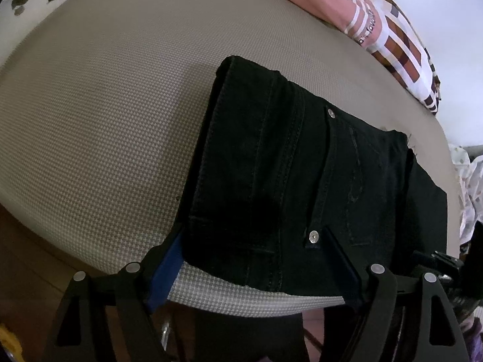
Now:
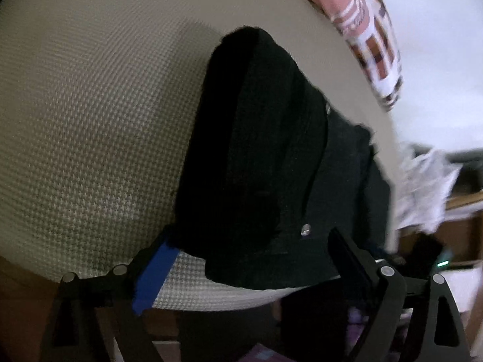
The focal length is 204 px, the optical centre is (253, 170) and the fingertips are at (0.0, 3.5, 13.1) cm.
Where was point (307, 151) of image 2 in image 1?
[304, 160]
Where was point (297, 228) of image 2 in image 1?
[300, 235]
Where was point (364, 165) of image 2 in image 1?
[401, 173]
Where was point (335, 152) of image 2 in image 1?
[347, 159]
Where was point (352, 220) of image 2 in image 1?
[394, 232]
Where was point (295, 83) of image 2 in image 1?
[284, 96]
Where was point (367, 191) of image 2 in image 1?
[410, 201]
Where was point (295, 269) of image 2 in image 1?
[304, 276]
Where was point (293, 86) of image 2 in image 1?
[280, 99]
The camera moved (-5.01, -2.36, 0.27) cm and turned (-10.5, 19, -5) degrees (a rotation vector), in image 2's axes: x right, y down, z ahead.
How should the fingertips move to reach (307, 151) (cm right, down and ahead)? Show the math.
Same point in image 1: (304, 160)
Lens distortion: small
With the camera's turn undone = (304, 160) rotated by (10.5, -19, 5) degrees = (238, 124)
Shift in x = 238 - 307 = -69 px
Pixels from centre = 238 - 253 = -15 px
Depth = (focal length * move right - pixels from centre * move ahead) / shift = (204 * (-5.01) - (-15) * 0.27) / (-69) = (-1022.04 - (-4.05)) / (-69) = -1017.99 / (-69) = 14.8 cm
Right of the camera = (x - centre x) * depth / focal length = (307 - 253) * 14.8 / 204 = 3.9 cm
Down from the camera = (y - centre y) * depth / focal length = (151 - 170) * 14.8 / 204 = -1.4 cm
Offset = (right, down, depth) - fingertips = (3.9, -1.4, 14.8) - (0.0, 3.5, 13.1) = (3.9, -4.9, 1.7) cm
Between the fingers? no
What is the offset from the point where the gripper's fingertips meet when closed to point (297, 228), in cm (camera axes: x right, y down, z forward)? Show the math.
Same point in image 1: (300, 235)
Lens distortion: small
With the camera's turn undone = (300, 235) rotated by (10.5, -19, 5) degrees = (227, 195)
Shift in x = 227 - 297 = -70 px
Pixels from centre = 227 - 253 = -26 px
Depth = (focal length * move right - pixels from centre * move ahead) / shift = (204 * (-5.01) - (-26) * 0.27) / (-70) = (-1022.04 - (-7.02)) / (-70) = -1015.02 / (-70) = 14.5 cm
Right of the camera ~ 3.2 cm
Down from the camera ~ 4.3 cm
Offset = (right, down, depth) - fingertips = (3.2, 4.3, 14.5) - (0.0, 3.5, 13.1) = (3.2, 0.8, 1.4) cm
Between the fingers? maybe
